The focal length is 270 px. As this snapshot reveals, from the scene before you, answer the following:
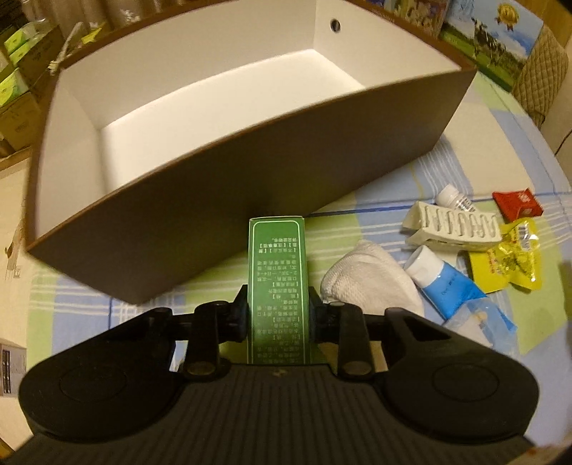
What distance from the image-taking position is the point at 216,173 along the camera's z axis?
0.378ft

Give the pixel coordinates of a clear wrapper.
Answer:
[479,318]

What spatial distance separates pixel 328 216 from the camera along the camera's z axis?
223 mm

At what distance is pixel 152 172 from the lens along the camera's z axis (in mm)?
94

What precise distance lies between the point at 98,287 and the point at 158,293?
5.9 cm

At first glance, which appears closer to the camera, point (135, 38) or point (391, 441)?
point (391, 441)

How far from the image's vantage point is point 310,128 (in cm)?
12.2

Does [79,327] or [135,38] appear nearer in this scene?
[79,327]

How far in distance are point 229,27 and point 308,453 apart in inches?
14.45

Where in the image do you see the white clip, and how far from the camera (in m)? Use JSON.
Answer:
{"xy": [454, 225], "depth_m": 0.173}

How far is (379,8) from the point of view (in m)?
0.202

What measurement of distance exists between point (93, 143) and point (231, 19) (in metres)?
0.219

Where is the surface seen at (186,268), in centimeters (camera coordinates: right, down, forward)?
(-6.6, 2.9, 17.9)

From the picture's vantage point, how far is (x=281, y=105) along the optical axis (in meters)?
0.281

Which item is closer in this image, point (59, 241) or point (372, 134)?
point (59, 241)

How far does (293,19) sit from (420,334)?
381 millimetres

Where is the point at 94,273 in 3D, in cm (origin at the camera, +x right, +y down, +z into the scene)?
(-10.3, 2.6, 12.1)

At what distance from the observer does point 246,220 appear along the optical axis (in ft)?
0.554

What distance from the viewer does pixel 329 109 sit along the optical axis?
117mm
